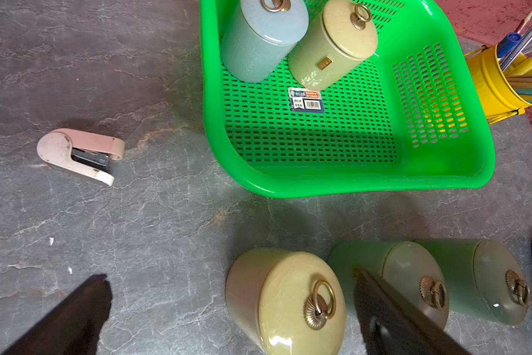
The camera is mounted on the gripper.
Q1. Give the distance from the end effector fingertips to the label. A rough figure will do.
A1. 31 centimetres away.

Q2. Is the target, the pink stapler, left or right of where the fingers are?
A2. Hmm, left.

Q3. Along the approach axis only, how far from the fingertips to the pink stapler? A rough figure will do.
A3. Something like 14 centimetres.

